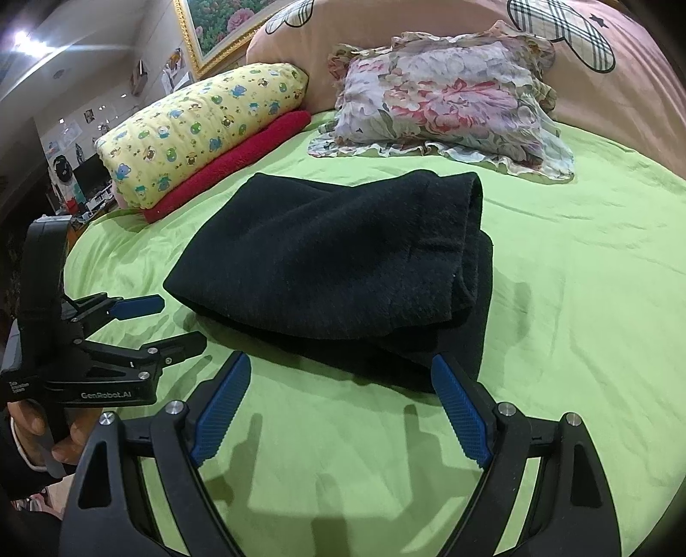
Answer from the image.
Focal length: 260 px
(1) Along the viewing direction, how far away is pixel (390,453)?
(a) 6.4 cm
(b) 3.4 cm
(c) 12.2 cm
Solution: c
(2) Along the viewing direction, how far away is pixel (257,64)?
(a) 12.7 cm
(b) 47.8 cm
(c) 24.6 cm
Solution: b
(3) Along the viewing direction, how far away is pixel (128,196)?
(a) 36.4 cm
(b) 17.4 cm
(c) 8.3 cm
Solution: a
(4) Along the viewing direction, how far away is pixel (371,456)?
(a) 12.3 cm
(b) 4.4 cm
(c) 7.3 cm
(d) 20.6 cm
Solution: a
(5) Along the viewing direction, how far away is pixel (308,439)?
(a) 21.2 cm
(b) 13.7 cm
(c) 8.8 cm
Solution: b
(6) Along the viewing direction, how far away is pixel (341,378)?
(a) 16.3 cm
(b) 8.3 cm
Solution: a
